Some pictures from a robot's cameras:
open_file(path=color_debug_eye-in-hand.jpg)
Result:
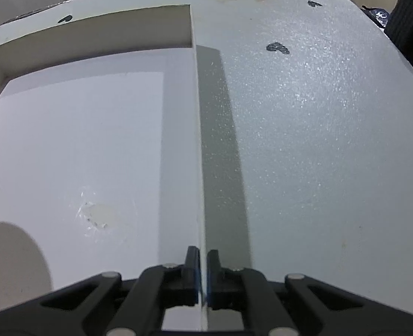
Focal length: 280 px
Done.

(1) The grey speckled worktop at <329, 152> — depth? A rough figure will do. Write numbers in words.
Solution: Two hundred eleven millimetres.
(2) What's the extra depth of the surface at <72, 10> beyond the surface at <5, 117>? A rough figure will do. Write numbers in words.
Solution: One hundred fifty-one millimetres.
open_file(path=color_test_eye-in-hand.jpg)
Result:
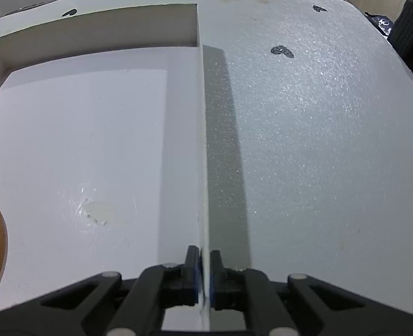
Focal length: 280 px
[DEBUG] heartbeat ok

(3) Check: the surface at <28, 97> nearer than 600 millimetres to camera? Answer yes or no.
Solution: Yes.
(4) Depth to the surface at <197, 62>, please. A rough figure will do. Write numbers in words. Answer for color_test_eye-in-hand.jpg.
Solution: Two hundred seventy-four millimetres.
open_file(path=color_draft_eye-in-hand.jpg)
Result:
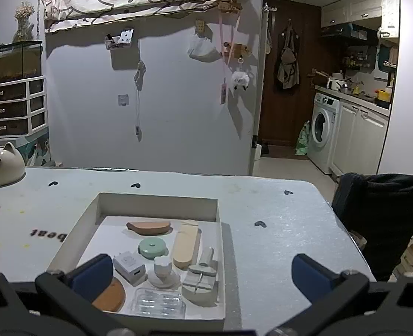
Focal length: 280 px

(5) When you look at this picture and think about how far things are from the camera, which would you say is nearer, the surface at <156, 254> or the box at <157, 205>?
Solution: The surface at <156, 254>.
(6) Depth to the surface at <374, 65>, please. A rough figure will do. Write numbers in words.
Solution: Two thousand four hundred sixty-four millimetres.
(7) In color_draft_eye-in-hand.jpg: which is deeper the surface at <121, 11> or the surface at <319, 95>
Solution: The surface at <319, 95>.
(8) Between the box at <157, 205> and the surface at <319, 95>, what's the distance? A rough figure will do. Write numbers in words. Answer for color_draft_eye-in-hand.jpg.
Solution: Two thousand nine hundred twenty-one millimetres.
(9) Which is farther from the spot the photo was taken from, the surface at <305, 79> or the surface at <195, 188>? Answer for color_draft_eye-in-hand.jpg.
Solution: The surface at <305, 79>.
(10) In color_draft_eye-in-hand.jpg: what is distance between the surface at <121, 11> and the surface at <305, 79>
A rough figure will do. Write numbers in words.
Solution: Two thousand six hundred thirty-four millimetres.
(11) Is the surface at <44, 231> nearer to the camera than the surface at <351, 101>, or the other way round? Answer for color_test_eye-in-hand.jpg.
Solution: The surface at <44, 231>.
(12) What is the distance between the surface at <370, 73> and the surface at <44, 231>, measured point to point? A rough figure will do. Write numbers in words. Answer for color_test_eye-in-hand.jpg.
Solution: Three hundred seventy-eight millimetres.
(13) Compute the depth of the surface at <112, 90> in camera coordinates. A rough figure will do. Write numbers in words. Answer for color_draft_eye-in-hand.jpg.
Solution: One thousand three hundred seventeen millimetres.
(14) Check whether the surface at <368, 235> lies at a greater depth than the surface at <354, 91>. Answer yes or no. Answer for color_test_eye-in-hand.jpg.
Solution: No.
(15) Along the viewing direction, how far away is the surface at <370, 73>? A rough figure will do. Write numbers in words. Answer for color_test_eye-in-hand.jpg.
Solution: Two hundred eighty-nine millimetres.
